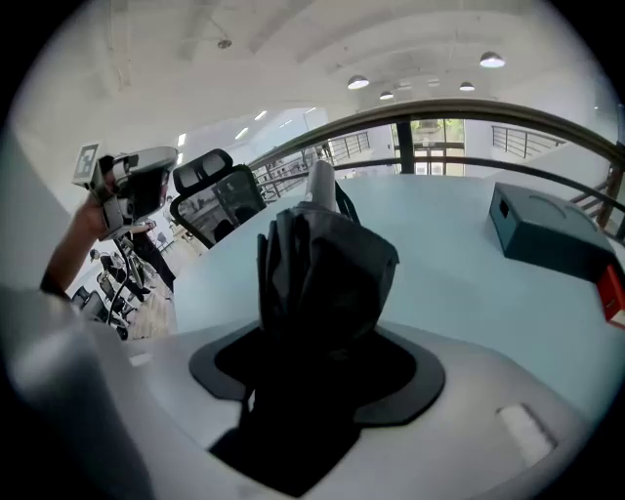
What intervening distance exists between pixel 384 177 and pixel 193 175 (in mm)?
939

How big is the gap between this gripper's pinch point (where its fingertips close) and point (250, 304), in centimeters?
17.4

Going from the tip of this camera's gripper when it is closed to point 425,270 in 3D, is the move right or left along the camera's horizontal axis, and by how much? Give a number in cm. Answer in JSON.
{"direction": "right", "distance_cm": 16.5}

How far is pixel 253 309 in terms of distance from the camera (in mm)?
222

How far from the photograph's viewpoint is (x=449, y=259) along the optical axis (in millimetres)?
180

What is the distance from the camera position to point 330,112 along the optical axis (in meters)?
4.026

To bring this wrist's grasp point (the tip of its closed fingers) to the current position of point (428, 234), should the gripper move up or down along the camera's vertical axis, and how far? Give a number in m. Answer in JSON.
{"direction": "up", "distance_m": 0.071}

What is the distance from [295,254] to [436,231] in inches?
10.98

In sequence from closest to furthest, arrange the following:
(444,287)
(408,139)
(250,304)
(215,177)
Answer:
(444,287)
(250,304)
(408,139)
(215,177)

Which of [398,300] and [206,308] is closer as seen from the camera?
[398,300]

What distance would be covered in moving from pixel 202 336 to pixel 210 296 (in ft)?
0.339

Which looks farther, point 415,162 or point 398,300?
point 415,162

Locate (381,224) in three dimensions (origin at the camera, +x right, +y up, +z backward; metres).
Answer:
(0.140, 0.045, -0.303)

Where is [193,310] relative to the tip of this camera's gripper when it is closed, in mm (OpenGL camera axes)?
(-273, -96, -154)

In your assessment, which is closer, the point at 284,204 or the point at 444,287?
the point at 444,287

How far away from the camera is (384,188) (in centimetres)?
44.4

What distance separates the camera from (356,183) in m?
0.565

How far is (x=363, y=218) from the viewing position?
1.132 ft

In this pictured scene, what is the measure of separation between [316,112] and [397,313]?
229.30 inches

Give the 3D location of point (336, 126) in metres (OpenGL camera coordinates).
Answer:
(0.092, 0.561, -0.584)

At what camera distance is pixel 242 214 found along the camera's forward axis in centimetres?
81.0

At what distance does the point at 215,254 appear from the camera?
1.500 ft

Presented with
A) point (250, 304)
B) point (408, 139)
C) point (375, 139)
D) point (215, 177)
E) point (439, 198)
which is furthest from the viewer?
point (375, 139)

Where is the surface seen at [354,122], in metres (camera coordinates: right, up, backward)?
(0.168, 0.540, -0.528)

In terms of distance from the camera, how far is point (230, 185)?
0.750 meters

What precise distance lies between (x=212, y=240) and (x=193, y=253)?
208.9cm

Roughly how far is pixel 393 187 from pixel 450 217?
8.97 inches
